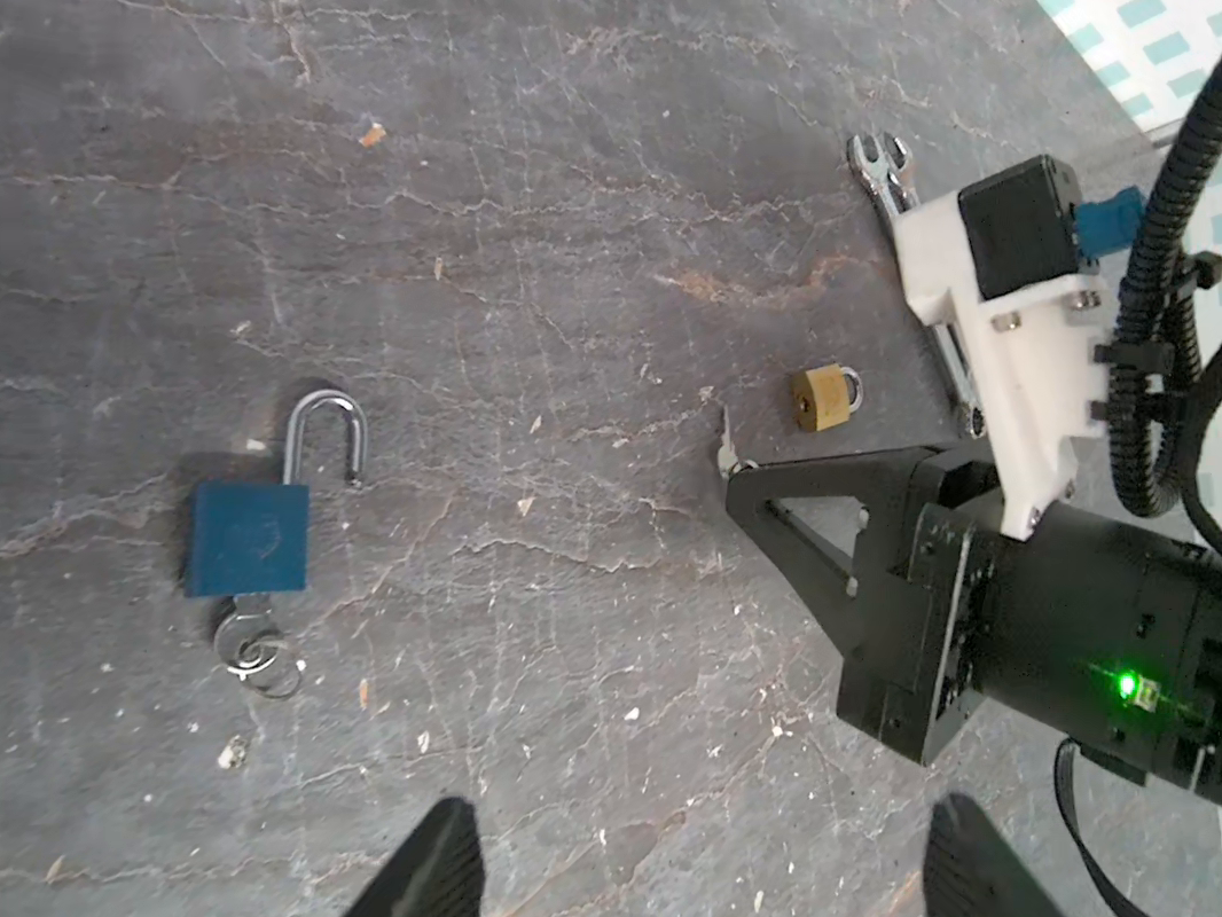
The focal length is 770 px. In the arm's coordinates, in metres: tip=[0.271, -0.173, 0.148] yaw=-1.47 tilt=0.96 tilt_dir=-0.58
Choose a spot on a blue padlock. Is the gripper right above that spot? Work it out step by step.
Blue padlock: pixel (251, 517)
Spot straight below the gripper: (317, 719)
Error right in the image ≈ -0.023 m
Error up in the image ≈ 0.045 m
Image right, in the arm's axes = (cos(yaw), sin(yaw)) = (cos(-1.47), sin(-1.47)) = (0.101, -0.995)
Image up, in the arm's axes = (-sin(yaw), cos(yaw)) = (0.995, 0.101)
Move = error right × image right + error up × image up = -0.023 × (0.101, -0.995) + 0.045 × (0.995, 0.101) = (0.042, 0.027) m
New position = tip + move = (0.271, -0.173) + (0.042, 0.027) = (0.313, -0.146) m
Length of the move = √(0.042² + 0.027²) = 0.050 m
Lined up (within 0.02 m)? 0.050 ≥ 0.02, so no
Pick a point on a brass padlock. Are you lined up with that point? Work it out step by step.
Brass padlock: pixel (824, 392)
Spot straight below the gripper: (317, 719)
Error right in the image ≈ 0.191 m
Error up in the image ≈ 0.107 m
Image right, in the arm's axes = (cos(yaw), sin(yaw)) = (cos(-1.47), sin(-1.47)) = (0.101, -0.995)
Image up, in the arm's axes = (-sin(yaw), cos(yaw)) = (0.995, 0.101)
Move = error right × image right + error up × image up = 0.191 × (0.101, -0.995) + 0.107 × (0.995, 0.101) = (0.126, -0.179) m
New position = tip + move = (0.271, -0.173) + (0.126, -0.179) = (0.397, -0.352) m
Length of the move = √(0.126² + (-0.179)²) = 0.219 m
Lined up (within 0.02 m)? 0.219 ≥ 0.02, so no
